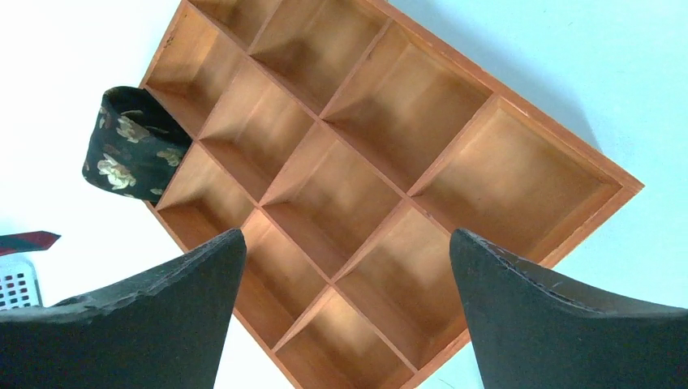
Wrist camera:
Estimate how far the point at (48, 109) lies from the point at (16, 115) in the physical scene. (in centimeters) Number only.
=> 7.7
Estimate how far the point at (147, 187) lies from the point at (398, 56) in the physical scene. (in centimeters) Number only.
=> 24.2
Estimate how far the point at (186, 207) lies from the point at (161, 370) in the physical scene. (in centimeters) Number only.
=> 28.8
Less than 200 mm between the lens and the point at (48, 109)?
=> No
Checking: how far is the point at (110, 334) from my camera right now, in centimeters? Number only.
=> 6.7
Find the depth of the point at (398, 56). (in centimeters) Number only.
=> 26.6
